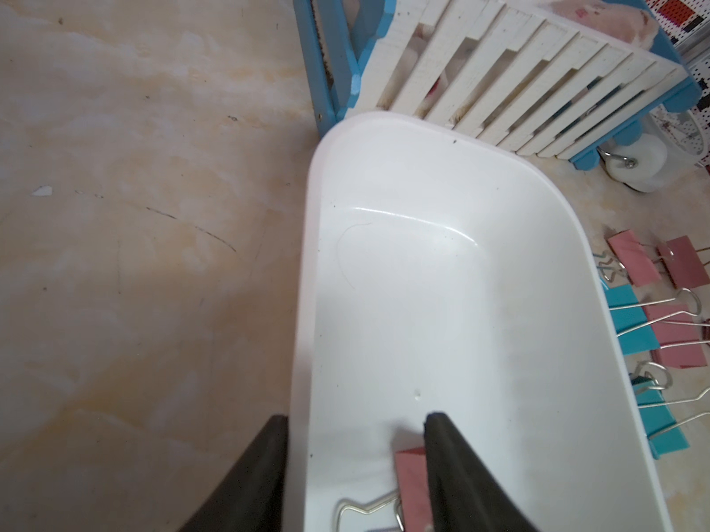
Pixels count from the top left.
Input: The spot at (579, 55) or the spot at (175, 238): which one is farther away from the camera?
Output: the spot at (579, 55)
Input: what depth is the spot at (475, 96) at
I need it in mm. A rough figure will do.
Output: 213mm
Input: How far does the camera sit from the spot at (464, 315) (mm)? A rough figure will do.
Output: 200mm
